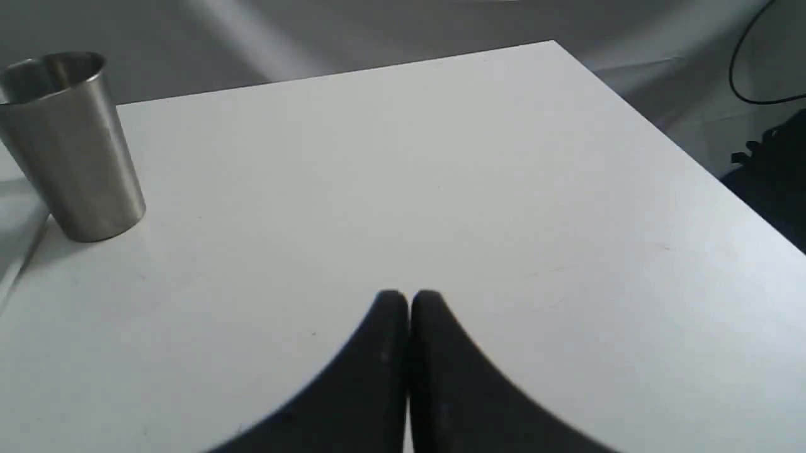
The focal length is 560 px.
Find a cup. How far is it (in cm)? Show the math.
Location: (73, 148)
Opposite edges: (40, 56), (92, 241)
Size in the image = √((92 − 40)² + (241 − 56)²) = 192 px
Physical size ≈ 14.7 cm
Depth = focal length × physical size ÷ size in the image = 560 × 14.7 ÷ 192 = 42.9 cm
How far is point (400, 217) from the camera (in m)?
0.442
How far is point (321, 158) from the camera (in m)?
0.524
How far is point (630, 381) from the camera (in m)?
0.307
